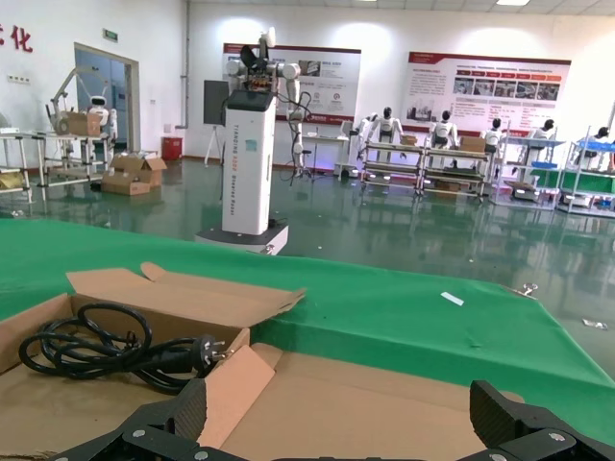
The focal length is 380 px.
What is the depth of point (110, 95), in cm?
577.8
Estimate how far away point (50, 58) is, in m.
4.780
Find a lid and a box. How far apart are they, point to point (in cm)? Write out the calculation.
Lid: at (199, 298), depth ≈ 58.4 cm
Box: at (471, 144), depth ≈ 577.7 cm
Gap across the image ≈ 304.0 cm
Depth gap = 577.7 − 58.4 = 519.3 cm
Distance = √(gap across the image² + depth gap²) = √(304.0² + 519.3²) = 601.7 cm
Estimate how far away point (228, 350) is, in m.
0.391
